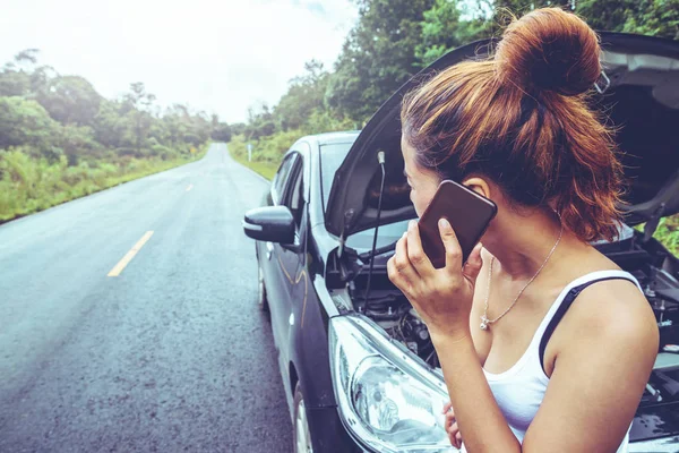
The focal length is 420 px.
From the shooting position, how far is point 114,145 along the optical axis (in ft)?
139

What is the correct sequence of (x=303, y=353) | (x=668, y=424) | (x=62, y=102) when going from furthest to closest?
(x=62, y=102) → (x=303, y=353) → (x=668, y=424)

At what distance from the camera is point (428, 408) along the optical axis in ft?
4.45

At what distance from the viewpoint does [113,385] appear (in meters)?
3.01

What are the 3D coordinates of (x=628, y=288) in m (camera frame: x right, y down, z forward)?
(0.56, 0.12, 0.81)

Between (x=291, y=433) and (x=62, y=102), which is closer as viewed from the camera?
(x=291, y=433)

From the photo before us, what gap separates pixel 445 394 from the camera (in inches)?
54.4

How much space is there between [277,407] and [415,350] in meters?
1.33

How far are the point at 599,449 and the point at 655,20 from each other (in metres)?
5.77

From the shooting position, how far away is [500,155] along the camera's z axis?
2.96ft

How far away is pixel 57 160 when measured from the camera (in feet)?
82.2

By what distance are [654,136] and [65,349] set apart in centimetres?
433

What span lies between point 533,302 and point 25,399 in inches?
133

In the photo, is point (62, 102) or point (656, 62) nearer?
point (656, 62)

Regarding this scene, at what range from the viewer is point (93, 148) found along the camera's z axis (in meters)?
33.9

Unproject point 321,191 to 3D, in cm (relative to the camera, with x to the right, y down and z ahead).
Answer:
(-10, -21, 249)

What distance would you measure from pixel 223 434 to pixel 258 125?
5985cm

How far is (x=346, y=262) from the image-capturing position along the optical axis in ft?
6.94

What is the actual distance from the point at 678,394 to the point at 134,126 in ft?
169

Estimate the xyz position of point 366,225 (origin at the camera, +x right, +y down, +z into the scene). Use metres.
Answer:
(0.15, 0.00, 2.30)

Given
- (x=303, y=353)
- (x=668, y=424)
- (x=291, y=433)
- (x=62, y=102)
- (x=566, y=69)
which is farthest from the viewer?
(x=62, y=102)

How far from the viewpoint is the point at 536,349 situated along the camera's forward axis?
35.0 inches

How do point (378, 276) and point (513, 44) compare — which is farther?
point (378, 276)
